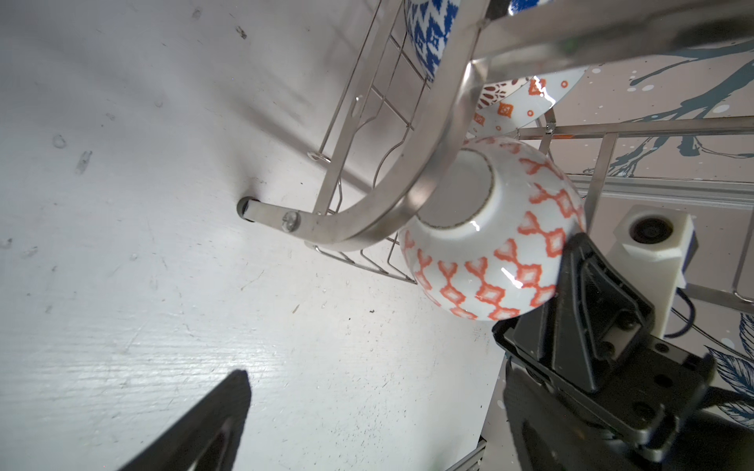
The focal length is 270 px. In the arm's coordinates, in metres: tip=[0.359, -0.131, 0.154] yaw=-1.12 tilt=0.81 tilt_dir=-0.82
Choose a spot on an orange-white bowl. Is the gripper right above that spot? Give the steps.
Orange-white bowl: pixel (489, 244)
Where the gripper would land: (233, 269)
Error right in the image ≈ 0.077 m
Error up in the image ≈ 0.032 m
Image right, in the arm's axes = (cos(yaw), sin(yaw)) = (cos(-1.12), sin(-1.12)) = (0.436, -0.900)
Image up, in the arm's axes = (-sin(yaw), cos(yaw)) = (0.900, 0.436)
Move = error right * image right + error up * image up = 0.077 * (0.436, -0.900) + 0.032 * (0.900, 0.436) = (0.062, -0.055) m
New position = tip + move = (0.359, -0.131) + (0.062, -0.055) = (0.421, -0.186) m
Distance to move = sqrt(0.062^2 + (-0.055)^2) = 0.083 m
Lined up (within 0.02 m)? 0.083 >= 0.02, so no
